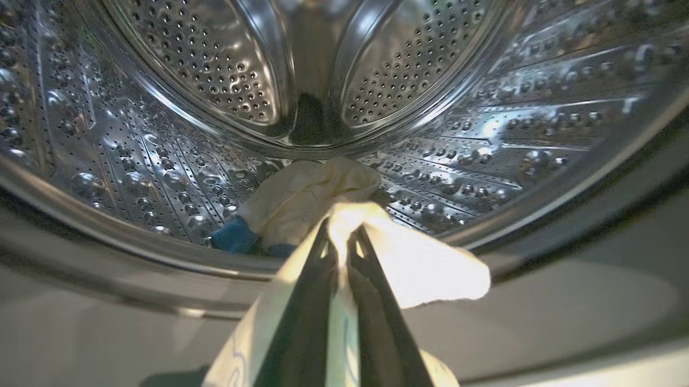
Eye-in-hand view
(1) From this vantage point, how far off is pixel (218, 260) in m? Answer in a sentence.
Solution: Measured from the camera, pixel (218, 260) is 0.168 meters away.
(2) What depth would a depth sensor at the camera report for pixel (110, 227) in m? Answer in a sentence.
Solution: Relative to the camera, pixel (110, 227) sits at a depth of 0.143 meters.
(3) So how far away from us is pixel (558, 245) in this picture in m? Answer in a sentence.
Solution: The camera sees pixel (558, 245) at a depth of 0.140 meters.
